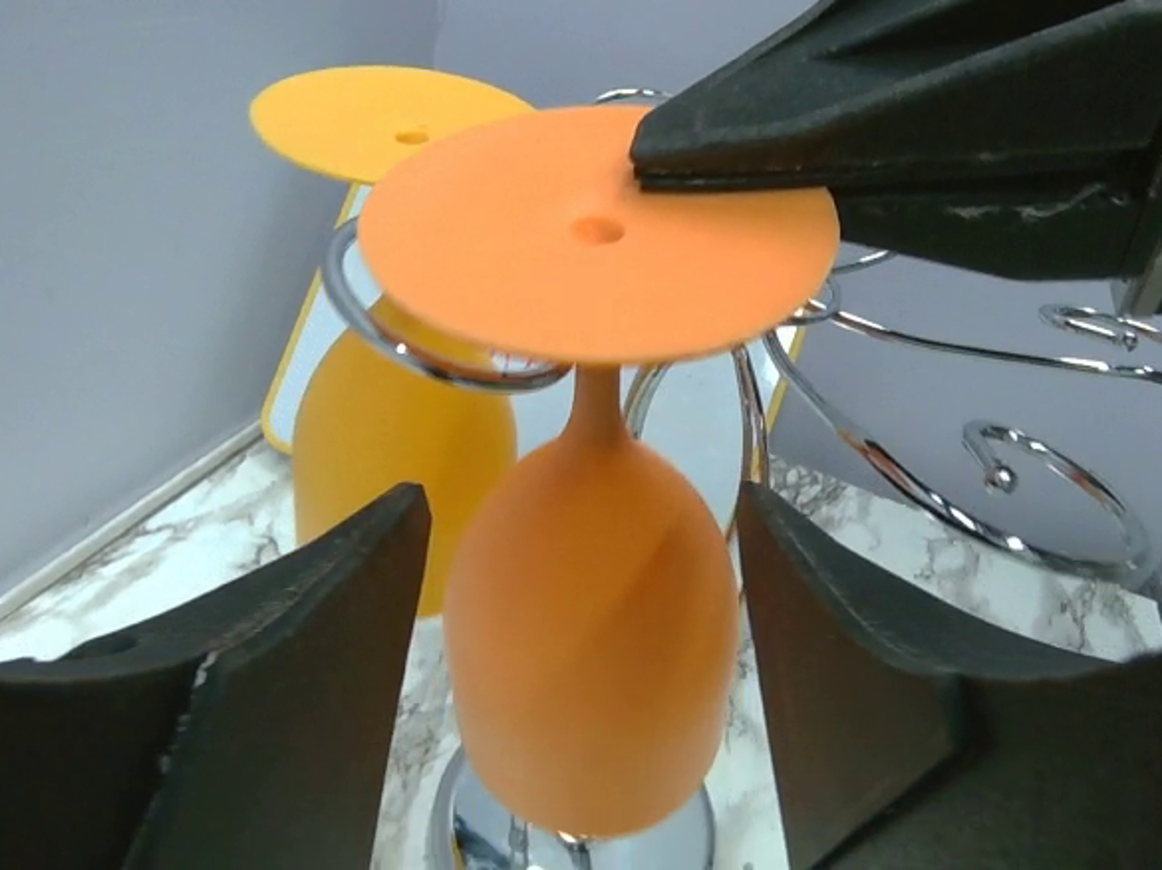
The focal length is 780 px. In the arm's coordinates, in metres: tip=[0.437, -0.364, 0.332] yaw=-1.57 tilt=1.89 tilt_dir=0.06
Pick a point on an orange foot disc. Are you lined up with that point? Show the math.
Orange foot disc: at (517, 235)
Going straight down, the gripper lands at: (572, 555)
Gap right in the picture ≈ -0.018 m
Gap up in the picture ≈ 0.000 m
Picture right, in the arm's axes = (cos(yaw), sin(yaw)) = (cos(-1.57), sin(-1.57)) = (0.001, -1.000)
Picture up, in the arm's axes = (-sin(yaw), cos(yaw)) = (1.000, 0.001)
Move = gap right × picture right + gap up × picture up = -0.018 × (0.001, -1.000) + 0.000 × (1.000, 0.001) = (0.000, 0.018) m
New position = tip + move = (0.437, -0.364) + (0.000, 0.018) = (0.437, -0.346) m
Distance to move = √(0.000² + 0.018²) = 0.018 m
Lined up (within 0.02 m)? 0.018 < 0.02, so yes
